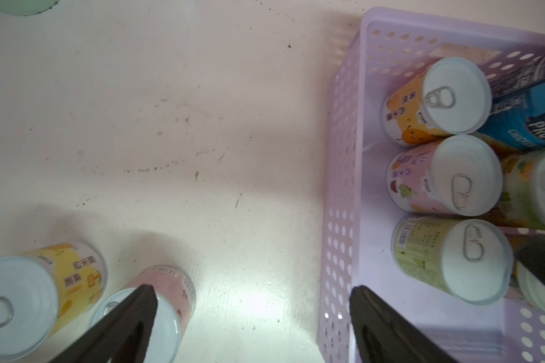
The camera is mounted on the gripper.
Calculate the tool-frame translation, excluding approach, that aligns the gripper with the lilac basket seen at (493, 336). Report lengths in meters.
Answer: Right by 0.297 meters and down by 0.186 meters.
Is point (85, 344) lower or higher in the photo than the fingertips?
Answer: Lower.
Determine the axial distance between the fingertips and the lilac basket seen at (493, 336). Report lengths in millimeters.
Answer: 82 millimeters.
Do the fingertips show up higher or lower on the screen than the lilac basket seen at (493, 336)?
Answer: Higher.
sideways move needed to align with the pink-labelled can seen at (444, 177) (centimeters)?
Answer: Right by 18.9 centimeters.
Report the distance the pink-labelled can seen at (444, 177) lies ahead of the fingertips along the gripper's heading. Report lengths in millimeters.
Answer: 119 millimeters.
